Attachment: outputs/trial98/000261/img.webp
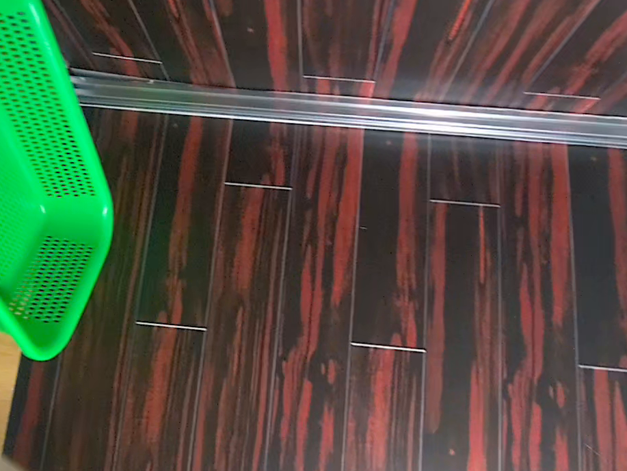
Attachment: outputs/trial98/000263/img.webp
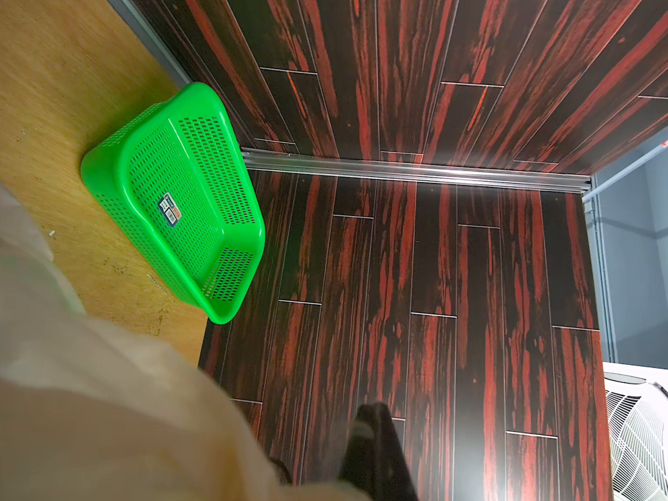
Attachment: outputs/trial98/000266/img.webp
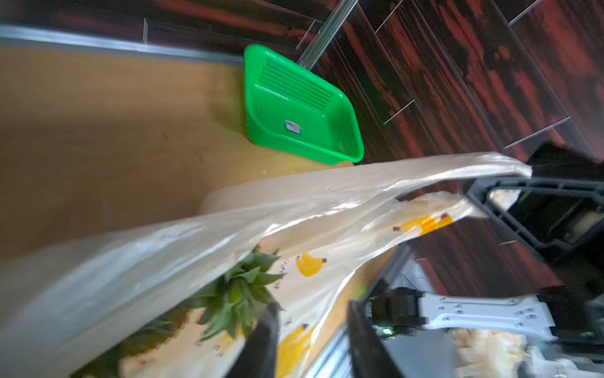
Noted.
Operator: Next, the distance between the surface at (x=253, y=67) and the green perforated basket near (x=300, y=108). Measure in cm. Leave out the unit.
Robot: 19.6
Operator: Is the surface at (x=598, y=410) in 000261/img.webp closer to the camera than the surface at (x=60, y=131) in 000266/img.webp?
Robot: no
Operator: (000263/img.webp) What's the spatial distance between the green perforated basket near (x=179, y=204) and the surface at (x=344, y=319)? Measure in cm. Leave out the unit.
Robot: 42.3
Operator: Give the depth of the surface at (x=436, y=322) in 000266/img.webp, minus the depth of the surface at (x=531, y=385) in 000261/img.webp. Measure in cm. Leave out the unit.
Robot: -28.3
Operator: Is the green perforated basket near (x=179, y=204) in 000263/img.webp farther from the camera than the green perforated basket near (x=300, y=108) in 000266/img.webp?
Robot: no
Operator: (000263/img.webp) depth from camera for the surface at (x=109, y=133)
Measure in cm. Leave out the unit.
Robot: 45.2
